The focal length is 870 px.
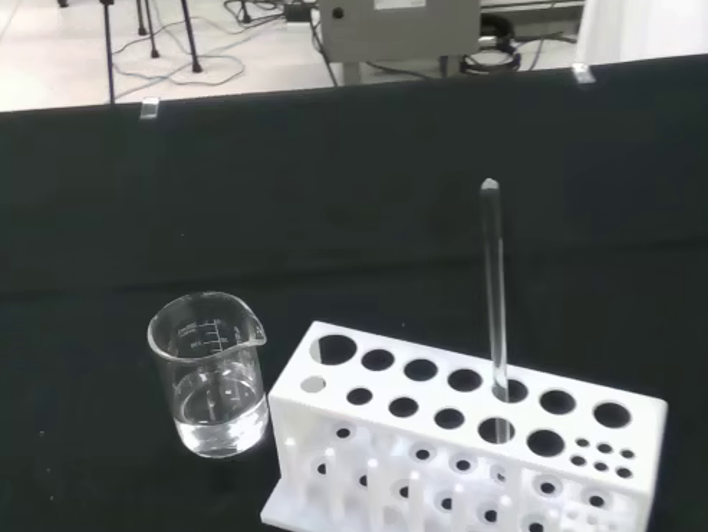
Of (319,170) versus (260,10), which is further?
(260,10)

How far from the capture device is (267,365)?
2.234ft

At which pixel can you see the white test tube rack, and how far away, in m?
(464, 466), 0.512 m

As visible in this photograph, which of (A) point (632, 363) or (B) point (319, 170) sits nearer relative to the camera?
(A) point (632, 363)

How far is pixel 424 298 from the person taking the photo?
0.728 m

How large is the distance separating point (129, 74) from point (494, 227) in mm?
2383

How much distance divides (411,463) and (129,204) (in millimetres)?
449

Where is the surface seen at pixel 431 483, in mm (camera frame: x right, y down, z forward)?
(47, 132, 530)

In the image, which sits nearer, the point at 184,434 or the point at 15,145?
the point at 184,434

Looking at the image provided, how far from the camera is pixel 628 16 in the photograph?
174.9cm

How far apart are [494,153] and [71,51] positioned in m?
2.180

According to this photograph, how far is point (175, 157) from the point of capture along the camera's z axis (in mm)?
922

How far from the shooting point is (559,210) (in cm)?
81.4

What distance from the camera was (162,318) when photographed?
58.7cm

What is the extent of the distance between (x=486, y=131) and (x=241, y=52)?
6.292ft

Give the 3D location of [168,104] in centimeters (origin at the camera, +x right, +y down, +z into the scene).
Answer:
(-21.0, -18.4, 101.1)

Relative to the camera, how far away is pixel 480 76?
1026 mm

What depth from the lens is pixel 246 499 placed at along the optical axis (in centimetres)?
58.1
